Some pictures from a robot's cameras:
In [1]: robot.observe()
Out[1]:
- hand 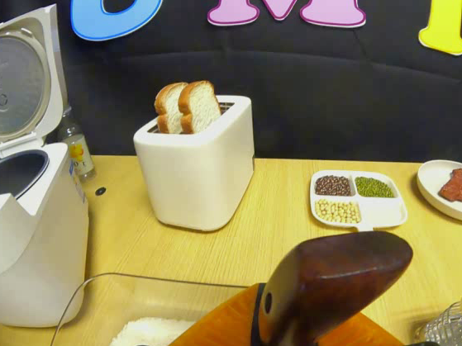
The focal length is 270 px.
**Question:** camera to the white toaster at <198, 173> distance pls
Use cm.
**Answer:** 32.9

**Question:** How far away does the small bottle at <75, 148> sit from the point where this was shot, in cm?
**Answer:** 50.9

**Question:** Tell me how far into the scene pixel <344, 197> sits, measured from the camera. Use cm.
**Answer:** 40.1

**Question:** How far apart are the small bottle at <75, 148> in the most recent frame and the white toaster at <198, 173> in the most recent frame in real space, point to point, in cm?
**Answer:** 36.1

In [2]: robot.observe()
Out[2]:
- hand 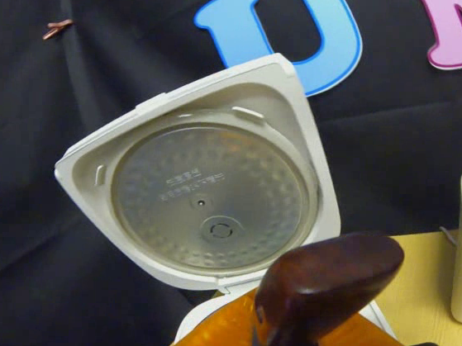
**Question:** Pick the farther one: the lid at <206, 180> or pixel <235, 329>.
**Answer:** lid at <206, 180>

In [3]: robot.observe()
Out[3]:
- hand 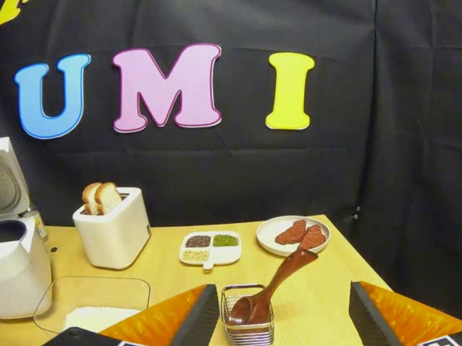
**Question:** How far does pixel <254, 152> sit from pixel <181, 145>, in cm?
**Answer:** 25.5

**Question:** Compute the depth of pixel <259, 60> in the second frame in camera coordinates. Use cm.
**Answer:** 17.9

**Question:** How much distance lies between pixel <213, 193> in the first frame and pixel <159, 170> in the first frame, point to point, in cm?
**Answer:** 7.9

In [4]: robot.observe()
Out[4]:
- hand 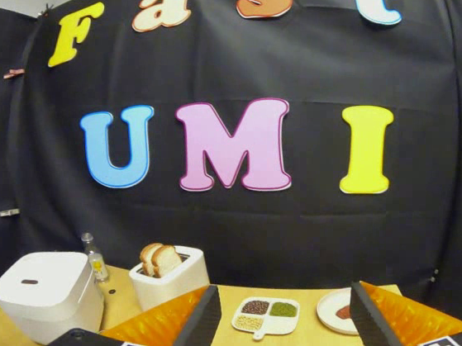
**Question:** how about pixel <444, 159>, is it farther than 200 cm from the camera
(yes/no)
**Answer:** no

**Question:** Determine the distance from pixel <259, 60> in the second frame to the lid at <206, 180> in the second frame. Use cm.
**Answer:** 12.0

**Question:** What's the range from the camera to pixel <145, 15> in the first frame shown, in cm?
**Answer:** 49.9

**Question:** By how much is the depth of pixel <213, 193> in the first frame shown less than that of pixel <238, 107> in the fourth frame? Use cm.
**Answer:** 45.4

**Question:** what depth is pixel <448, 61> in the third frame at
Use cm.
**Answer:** 58.9

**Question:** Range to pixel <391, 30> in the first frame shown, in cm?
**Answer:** 46.0

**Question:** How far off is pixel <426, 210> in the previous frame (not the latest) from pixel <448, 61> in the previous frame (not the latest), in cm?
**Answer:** 60.6

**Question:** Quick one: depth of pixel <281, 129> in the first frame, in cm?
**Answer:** 64.0

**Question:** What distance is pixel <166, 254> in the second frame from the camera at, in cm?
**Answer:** 28.1

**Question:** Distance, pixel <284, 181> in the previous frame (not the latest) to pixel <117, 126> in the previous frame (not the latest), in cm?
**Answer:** 63.4

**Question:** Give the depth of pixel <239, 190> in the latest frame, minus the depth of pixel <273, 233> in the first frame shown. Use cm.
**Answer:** 46.6

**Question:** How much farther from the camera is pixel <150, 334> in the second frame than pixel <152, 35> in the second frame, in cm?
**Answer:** 16.5

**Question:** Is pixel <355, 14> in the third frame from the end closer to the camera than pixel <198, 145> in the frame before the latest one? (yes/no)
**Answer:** yes

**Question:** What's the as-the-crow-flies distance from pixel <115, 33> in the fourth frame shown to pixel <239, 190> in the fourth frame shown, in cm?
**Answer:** 82.4

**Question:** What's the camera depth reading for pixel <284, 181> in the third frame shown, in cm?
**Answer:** 96.6

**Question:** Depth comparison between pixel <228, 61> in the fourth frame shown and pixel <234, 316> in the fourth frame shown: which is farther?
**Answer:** pixel <228, 61> in the fourth frame shown

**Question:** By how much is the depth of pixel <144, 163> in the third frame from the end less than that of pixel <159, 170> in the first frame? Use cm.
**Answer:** 11.9

